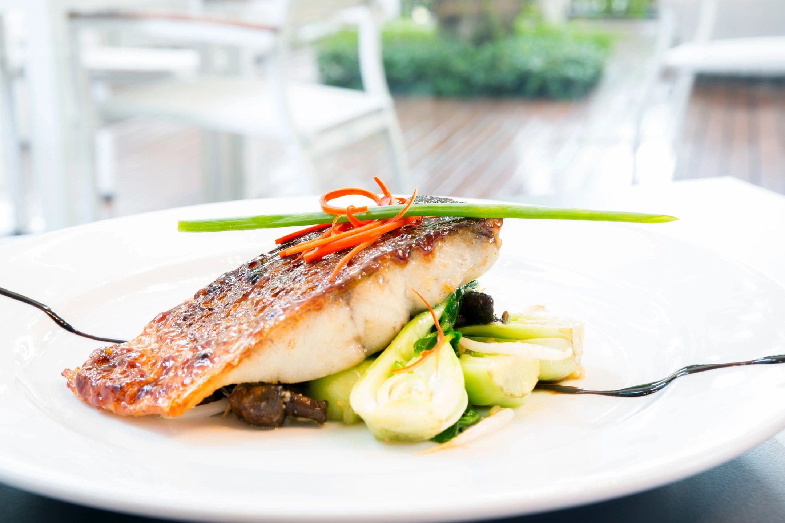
1. What would the green leafy vegetable near x=425, y=211 measure tip to tip? In centimeters, please. Number only.
16.9
2. What is the longest dimension of the grilled fish fillet near x=286, y=319? In centimeters, please. Number only.
14.4
3. What is the distance between the grilled fish fillet near x=286, y=319 and the green leafy vegetable near x=425, y=211, measured point to point? In centimeters, please. Number only.
6.4
